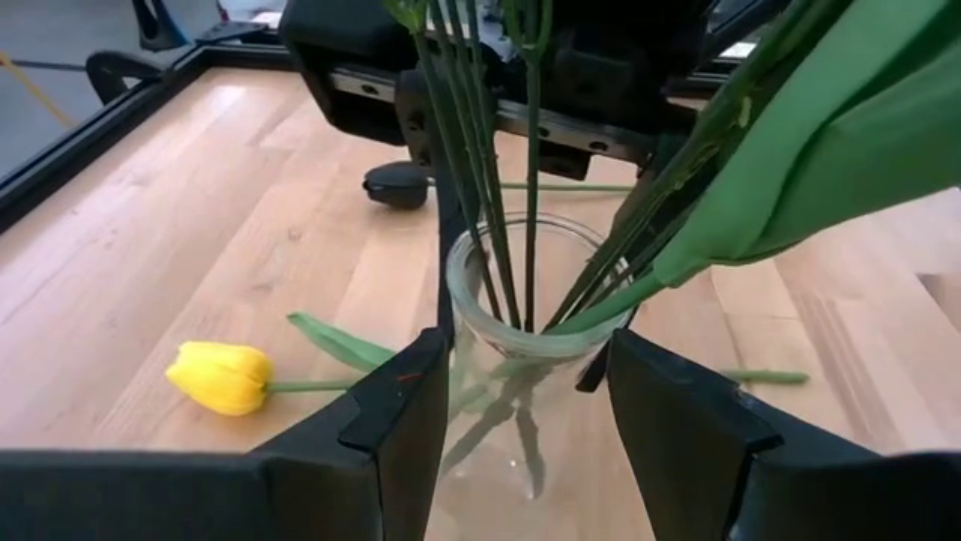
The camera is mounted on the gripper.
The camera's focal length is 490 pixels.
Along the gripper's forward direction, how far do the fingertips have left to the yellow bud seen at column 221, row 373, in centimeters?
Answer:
10.2cm.
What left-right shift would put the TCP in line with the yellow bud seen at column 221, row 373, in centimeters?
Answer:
Left: 13.5cm.
